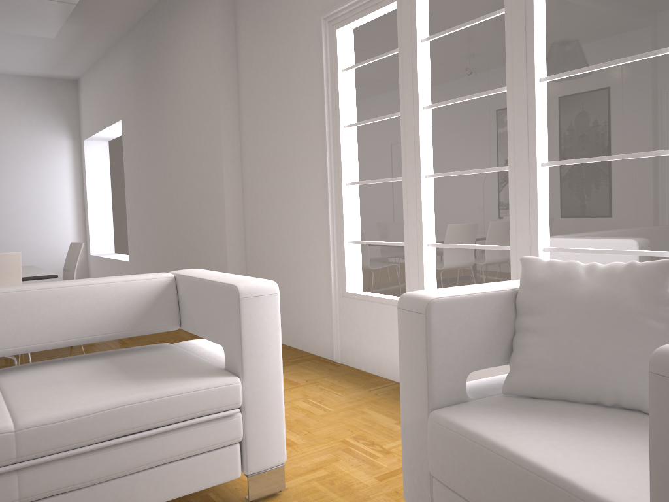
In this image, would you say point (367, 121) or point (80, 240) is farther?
point (80, 240)

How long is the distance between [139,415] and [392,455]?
1.20 m

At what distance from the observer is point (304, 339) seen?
182 inches

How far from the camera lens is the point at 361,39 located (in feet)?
12.8

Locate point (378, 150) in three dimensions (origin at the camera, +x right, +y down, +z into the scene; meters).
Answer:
(0.29, -0.58, 3.82)

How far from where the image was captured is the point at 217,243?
5468 millimetres

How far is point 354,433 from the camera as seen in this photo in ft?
9.49

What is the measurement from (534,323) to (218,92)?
13.5 feet

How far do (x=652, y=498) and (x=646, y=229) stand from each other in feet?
5.20

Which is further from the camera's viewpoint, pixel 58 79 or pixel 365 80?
pixel 58 79

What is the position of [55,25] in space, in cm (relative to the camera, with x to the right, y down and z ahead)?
(-315, -241, 654)

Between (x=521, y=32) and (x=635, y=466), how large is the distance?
2.13 metres

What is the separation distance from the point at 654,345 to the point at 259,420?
1.38 metres

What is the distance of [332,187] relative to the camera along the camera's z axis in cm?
416

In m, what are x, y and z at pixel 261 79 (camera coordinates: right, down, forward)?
(-0.62, -1.36, 4.96)

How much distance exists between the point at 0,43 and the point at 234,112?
14.7 ft

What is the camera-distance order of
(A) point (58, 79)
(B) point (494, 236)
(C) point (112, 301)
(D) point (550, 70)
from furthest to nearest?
(A) point (58, 79)
(B) point (494, 236)
(D) point (550, 70)
(C) point (112, 301)

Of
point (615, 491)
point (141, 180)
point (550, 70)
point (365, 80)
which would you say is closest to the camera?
point (615, 491)

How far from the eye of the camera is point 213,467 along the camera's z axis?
2.11 metres

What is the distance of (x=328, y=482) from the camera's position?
2.39 meters

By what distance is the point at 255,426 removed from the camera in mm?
2206

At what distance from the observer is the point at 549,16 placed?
2.73m

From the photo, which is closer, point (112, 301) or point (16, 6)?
point (112, 301)
